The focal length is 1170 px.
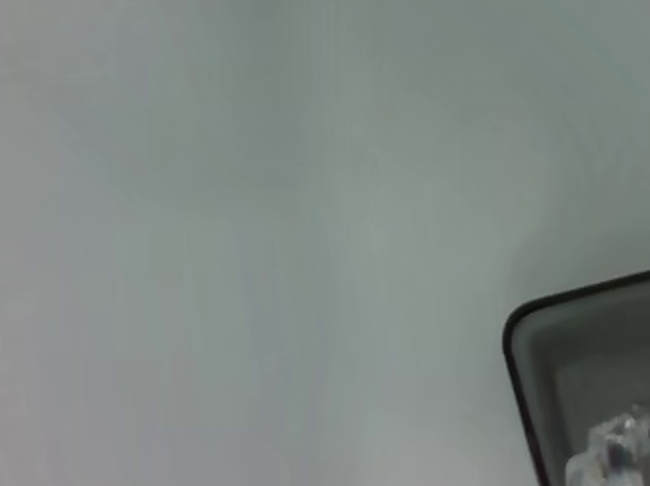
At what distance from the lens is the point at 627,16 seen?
24.2cm

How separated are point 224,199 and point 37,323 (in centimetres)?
4.8

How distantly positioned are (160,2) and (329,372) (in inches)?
3.59

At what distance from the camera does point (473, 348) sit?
24.0cm

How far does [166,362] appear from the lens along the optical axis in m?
0.253

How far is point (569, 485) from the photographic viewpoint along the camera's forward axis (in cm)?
22.6

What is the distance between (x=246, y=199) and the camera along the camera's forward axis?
25.6cm

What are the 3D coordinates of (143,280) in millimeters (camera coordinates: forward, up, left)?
(257, -8, 39)

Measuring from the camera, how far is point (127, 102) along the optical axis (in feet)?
0.865

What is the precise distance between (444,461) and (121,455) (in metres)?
0.068

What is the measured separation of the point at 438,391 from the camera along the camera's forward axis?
9.48 inches

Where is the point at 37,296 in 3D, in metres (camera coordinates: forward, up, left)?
(0.261, -0.011, 0.062)

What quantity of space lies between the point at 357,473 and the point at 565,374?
0.048 meters

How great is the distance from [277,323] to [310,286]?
0.034 feet

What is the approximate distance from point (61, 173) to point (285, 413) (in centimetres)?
7.3

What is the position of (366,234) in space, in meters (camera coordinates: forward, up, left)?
(0.249, 0.002, -0.009)

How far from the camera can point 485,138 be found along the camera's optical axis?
0.804ft

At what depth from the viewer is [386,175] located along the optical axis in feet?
0.818
